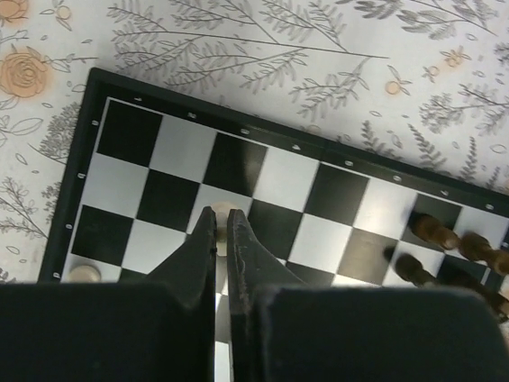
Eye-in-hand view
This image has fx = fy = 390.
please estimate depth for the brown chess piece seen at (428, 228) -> 23.5 centimeters
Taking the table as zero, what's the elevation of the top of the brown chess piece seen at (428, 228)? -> 3.0 centimeters
